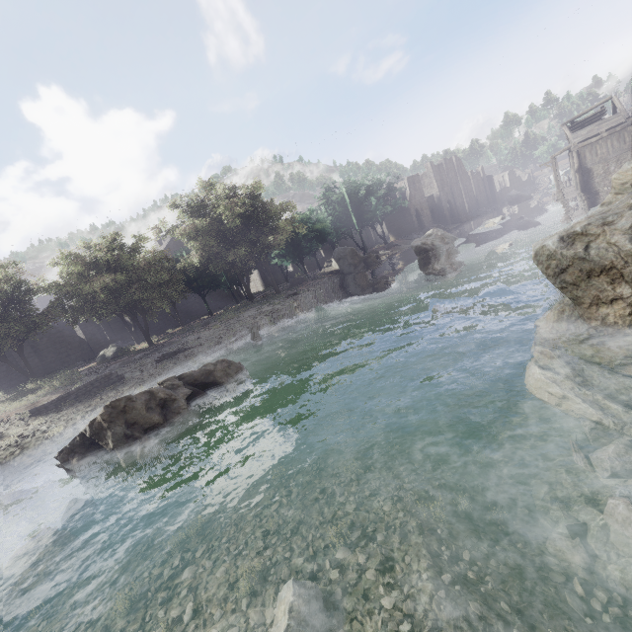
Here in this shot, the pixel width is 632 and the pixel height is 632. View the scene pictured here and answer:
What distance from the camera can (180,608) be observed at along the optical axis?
4754 millimetres

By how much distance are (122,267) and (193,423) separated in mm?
16321

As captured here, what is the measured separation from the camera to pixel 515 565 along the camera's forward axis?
14.0 ft

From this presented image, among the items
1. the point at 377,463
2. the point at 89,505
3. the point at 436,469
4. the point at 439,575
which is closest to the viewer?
the point at 439,575

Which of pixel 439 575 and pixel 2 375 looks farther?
pixel 2 375

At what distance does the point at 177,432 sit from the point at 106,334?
35.1 metres

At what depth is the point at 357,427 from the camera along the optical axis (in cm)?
815

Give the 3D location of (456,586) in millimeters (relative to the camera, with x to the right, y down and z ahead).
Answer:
(1699, 3260, 3814)

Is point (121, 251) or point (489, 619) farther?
point (121, 251)

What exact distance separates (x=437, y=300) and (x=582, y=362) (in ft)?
24.3

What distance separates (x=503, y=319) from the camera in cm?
1190

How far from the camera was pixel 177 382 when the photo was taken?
1030cm

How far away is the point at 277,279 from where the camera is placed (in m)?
54.4

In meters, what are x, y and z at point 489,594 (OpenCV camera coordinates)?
(2.10, 3.38, 3.82)

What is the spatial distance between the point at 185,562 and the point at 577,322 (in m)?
9.06

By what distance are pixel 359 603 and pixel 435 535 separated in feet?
4.66

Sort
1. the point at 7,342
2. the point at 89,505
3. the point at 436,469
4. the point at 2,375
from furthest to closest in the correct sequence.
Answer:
the point at 2,375 > the point at 7,342 > the point at 89,505 > the point at 436,469

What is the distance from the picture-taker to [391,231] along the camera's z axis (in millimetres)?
61062

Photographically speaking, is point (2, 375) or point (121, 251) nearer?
point (121, 251)

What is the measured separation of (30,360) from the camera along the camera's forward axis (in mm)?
27656

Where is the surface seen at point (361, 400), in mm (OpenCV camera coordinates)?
(1391, 2557, 9570)

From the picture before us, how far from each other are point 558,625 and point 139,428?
372 inches

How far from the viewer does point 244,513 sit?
6.22 m
